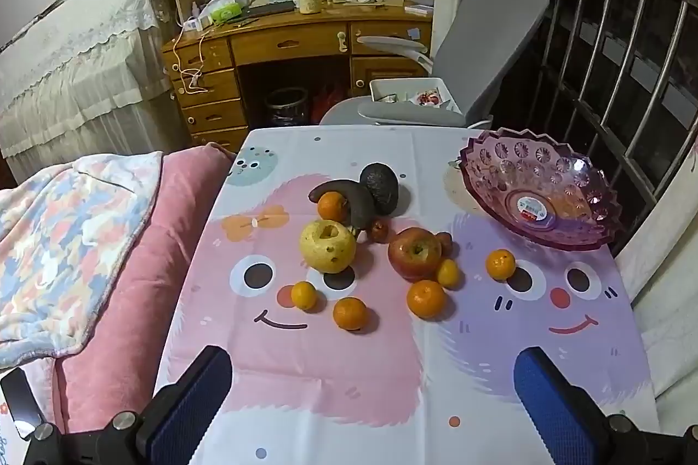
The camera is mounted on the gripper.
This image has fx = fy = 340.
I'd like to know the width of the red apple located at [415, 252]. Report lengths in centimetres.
6.9
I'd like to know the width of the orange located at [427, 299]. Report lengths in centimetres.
4.8
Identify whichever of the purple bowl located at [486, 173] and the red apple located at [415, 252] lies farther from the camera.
purple bowl
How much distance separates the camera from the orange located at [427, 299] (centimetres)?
38.4
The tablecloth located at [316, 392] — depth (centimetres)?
35.2
